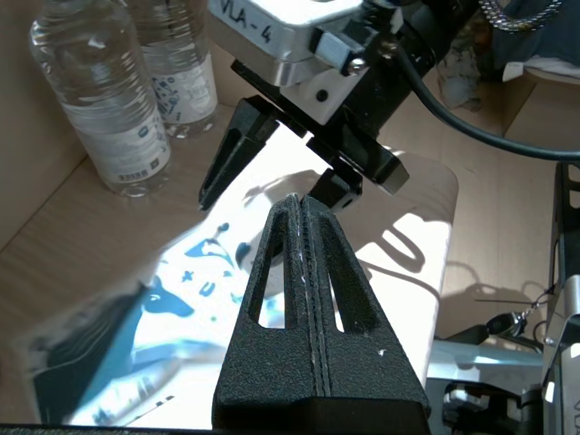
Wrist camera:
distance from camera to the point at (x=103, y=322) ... 28 centimetres
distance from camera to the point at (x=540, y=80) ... 135 centimetres
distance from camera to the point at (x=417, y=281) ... 32 centimetres
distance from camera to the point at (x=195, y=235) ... 33 centimetres
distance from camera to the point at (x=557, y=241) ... 52 centimetres
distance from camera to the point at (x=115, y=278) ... 30 centimetres
